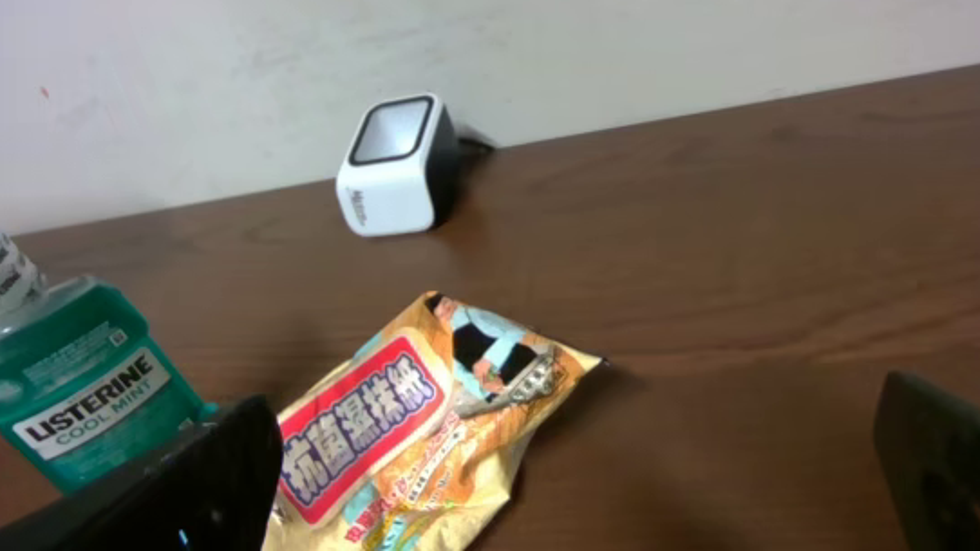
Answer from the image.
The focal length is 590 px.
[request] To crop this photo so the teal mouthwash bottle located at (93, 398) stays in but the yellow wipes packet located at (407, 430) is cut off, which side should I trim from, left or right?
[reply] right
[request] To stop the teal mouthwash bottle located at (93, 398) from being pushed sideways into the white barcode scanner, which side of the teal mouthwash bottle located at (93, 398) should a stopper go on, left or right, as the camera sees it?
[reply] right
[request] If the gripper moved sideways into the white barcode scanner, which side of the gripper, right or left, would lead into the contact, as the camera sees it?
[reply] left
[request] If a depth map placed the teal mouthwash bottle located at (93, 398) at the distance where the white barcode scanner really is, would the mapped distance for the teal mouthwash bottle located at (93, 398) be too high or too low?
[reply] too high
